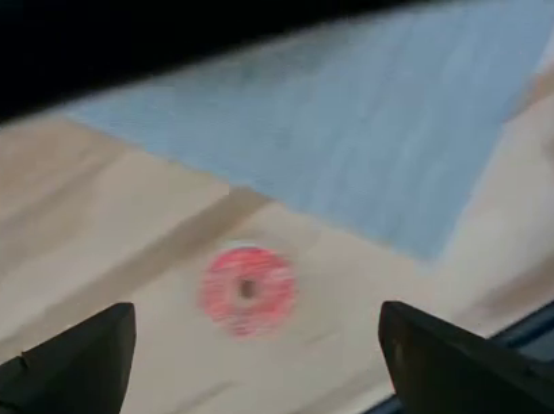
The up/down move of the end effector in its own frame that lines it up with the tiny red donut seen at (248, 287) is 3.7 cm down.
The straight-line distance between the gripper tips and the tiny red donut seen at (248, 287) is 10.6 cm.
